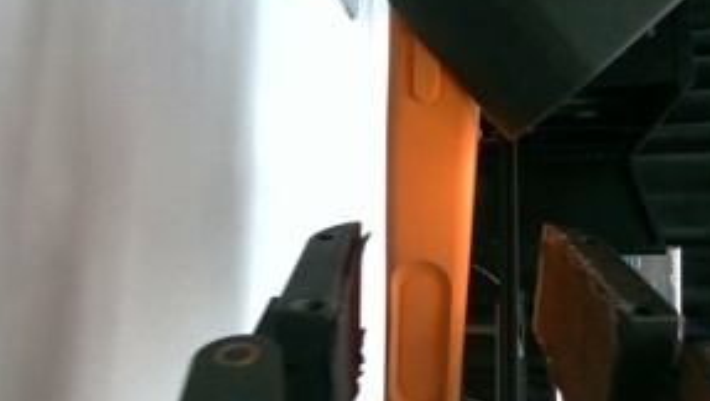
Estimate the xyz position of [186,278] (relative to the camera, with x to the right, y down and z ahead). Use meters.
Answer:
(-0.057, 0.027, 0.188)

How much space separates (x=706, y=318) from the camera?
1465 mm

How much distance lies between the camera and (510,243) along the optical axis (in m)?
1.002

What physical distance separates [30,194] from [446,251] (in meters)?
0.099

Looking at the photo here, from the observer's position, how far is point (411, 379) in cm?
11.2

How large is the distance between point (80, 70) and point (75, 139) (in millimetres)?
19

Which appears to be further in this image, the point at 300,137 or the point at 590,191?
the point at 590,191

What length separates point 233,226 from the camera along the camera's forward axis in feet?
0.717

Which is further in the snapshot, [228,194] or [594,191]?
[594,191]

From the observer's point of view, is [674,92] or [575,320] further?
[674,92]

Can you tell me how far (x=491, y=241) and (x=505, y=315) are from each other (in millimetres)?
477

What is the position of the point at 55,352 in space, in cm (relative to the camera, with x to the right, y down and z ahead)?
(-7.4, 3.8, 13.7)

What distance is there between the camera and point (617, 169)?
1481 mm

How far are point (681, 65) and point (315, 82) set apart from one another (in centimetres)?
105.6

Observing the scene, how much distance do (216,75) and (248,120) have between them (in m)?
0.027

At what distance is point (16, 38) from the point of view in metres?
0.132

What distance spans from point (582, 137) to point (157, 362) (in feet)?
5.111

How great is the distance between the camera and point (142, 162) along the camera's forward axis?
170mm

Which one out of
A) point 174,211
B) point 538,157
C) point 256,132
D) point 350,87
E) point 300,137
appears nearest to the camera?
point 174,211

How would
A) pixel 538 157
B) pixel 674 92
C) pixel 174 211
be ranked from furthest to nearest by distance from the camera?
1. pixel 538 157
2. pixel 674 92
3. pixel 174 211

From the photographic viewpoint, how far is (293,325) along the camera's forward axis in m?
0.074

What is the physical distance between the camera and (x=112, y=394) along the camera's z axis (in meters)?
0.154

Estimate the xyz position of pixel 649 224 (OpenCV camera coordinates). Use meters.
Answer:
(0.756, 0.060, 1.321)
